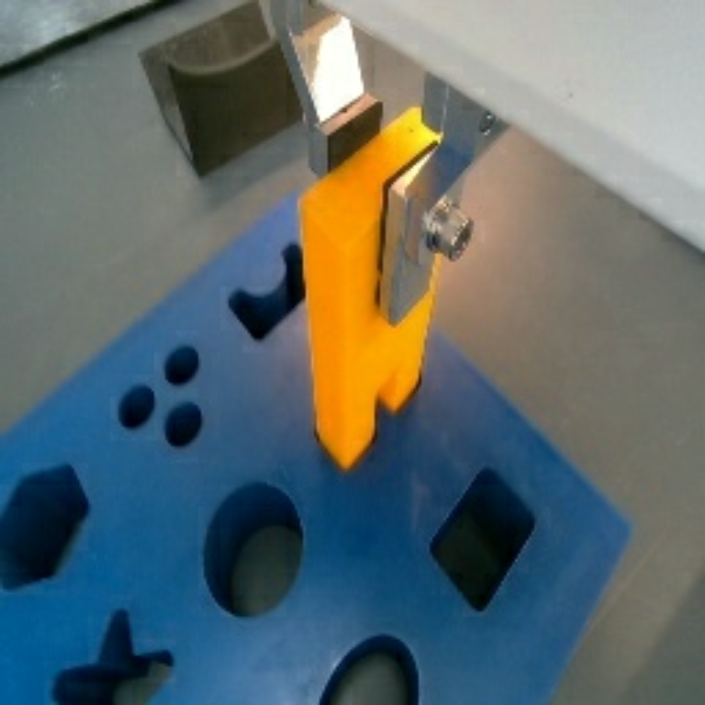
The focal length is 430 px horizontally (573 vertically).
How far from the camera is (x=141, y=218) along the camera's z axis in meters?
0.342

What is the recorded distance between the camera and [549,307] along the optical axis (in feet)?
0.956

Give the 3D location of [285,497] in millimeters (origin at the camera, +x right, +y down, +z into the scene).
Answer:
(-27, 49, 197)

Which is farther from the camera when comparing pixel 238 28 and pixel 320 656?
pixel 238 28

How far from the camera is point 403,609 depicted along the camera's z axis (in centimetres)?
17.2

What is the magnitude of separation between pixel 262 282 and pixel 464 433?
125 millimetres

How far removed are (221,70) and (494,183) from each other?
22.1cm

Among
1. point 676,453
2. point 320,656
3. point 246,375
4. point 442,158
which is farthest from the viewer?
point 676,453

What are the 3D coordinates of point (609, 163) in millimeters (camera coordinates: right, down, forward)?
(39, -21, 63)

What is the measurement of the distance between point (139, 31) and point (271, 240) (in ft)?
1.130

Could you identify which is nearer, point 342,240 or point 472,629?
point 342,240

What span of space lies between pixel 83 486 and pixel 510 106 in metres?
0.210

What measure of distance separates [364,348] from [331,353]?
0.012 meters

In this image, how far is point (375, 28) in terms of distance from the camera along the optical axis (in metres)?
0.085

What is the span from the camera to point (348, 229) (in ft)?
0.384

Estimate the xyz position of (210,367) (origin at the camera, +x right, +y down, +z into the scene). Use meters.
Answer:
(-0.069, 0.005, 0.222)

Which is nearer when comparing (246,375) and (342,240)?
(342,240)

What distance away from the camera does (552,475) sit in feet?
0.632

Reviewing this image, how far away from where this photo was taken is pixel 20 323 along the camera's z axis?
0.303 metres

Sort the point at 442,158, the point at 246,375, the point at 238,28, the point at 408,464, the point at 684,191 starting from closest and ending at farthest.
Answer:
the point at 684,191 → the point at 442,158 → the point at 408,464 → the point at 246,375 → the point at 238,28

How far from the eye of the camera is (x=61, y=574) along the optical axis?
0.598 ft

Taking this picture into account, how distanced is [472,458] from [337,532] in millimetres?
66

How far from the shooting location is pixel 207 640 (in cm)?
17.0
